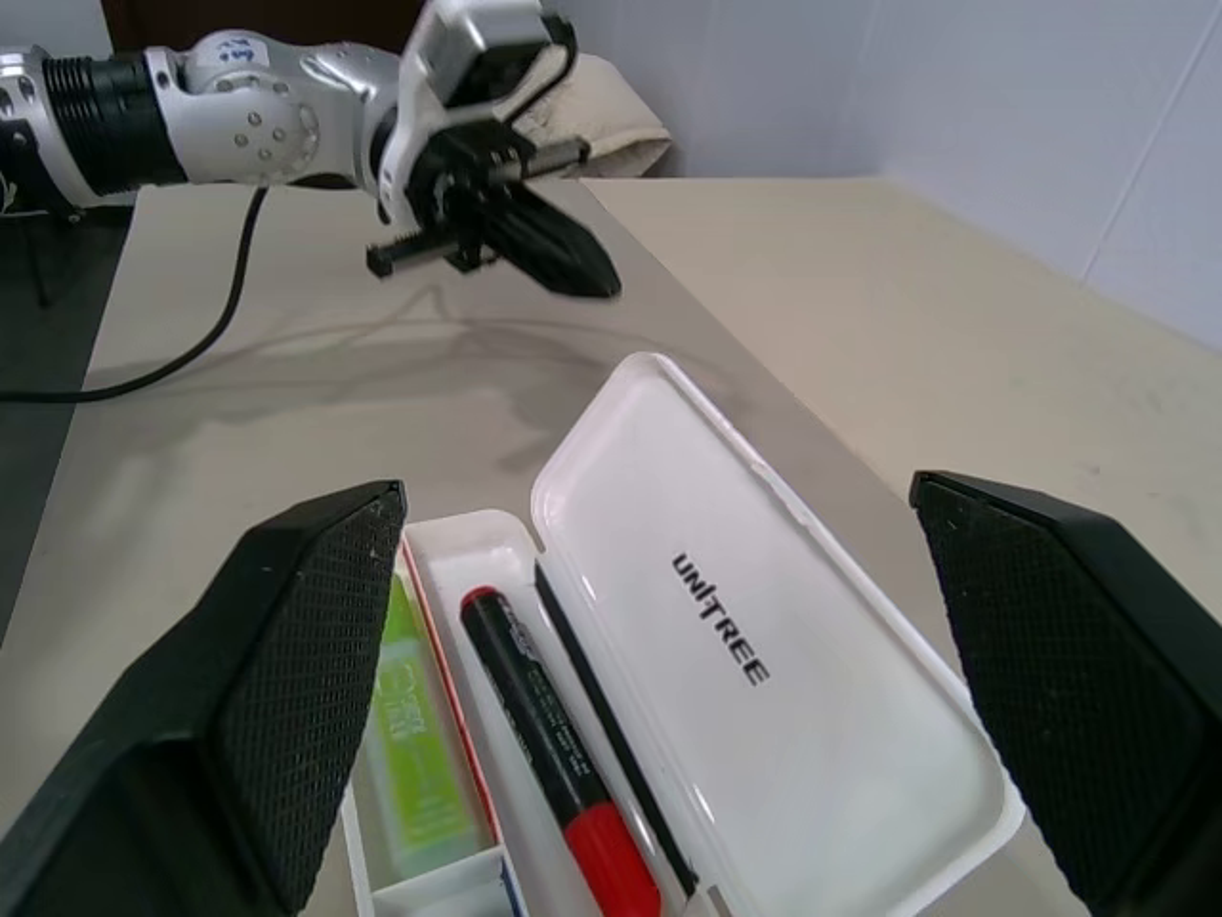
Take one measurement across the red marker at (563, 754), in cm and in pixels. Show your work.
Physical span ≈ 1.7 cm
Endpoints: (534, 769), (582, 745)
Apparent span = √((582 - 534)² + (769 - 745)²) = 54 px
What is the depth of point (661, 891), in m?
0.216
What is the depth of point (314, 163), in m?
0.358
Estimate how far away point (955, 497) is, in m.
0.093
